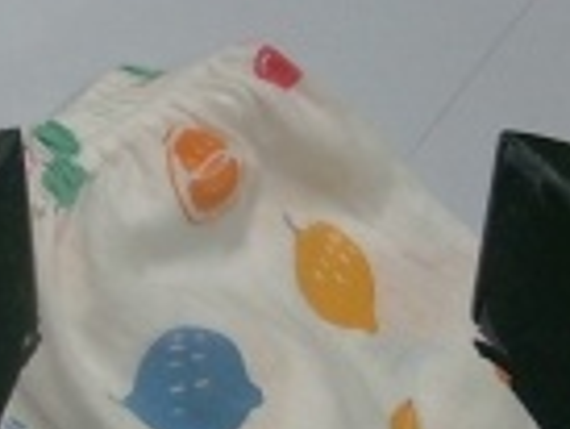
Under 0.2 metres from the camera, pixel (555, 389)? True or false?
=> true
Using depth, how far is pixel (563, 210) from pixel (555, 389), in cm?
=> About 2.0 centimetres.
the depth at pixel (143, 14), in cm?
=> Depth: 30.2 centimetres.
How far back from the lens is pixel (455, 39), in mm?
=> It's about 349 millimetres away.
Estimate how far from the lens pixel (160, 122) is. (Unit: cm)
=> Its depth is about 23.1 centimetres.
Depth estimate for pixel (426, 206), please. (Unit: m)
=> 0.285 metres.
